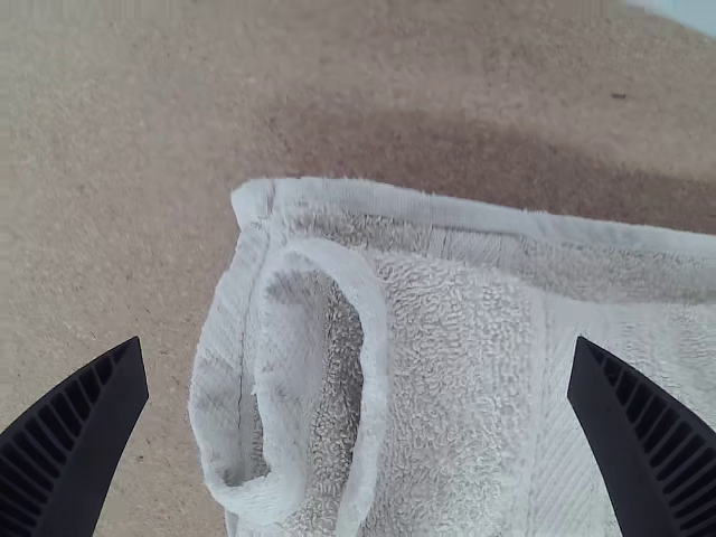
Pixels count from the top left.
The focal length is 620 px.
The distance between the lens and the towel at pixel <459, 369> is 18.0 centimetres.
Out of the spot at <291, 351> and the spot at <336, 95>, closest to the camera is the spot at <291, 351>.
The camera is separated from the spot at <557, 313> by 18.6 centimetres.
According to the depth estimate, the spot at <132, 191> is 19.9 centimetres from the camera.
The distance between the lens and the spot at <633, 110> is 20.1 centimetres.
